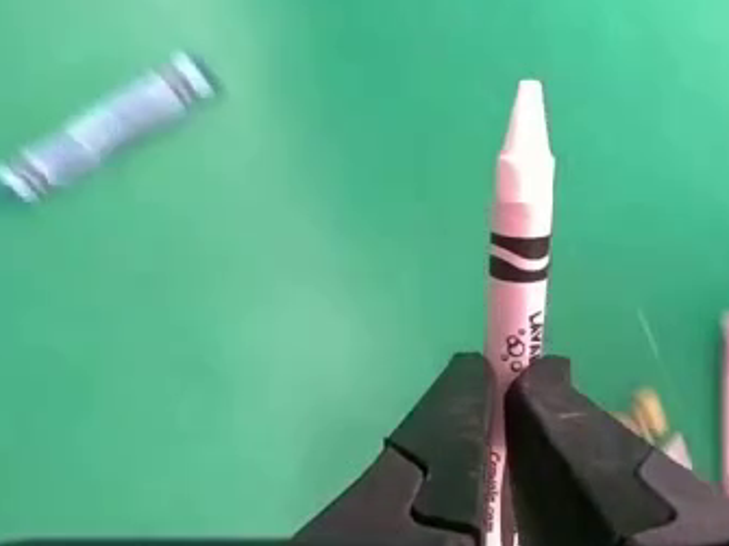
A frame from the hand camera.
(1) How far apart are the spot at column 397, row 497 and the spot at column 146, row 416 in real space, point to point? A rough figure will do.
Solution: approx. 20 cm
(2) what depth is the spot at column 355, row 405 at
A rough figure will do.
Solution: approx. 23 cm
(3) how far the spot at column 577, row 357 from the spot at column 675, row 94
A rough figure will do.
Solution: approx. 10 cm
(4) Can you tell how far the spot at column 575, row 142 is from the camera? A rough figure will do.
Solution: approx. 24 cm
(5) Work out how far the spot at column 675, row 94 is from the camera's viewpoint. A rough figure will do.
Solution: approx. 24 cm
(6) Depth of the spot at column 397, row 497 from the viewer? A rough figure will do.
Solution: approx. 6 cm
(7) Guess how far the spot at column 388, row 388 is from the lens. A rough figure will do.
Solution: approx. 23 cm
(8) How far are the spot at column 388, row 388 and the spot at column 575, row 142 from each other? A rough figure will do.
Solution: approx. 11 cm
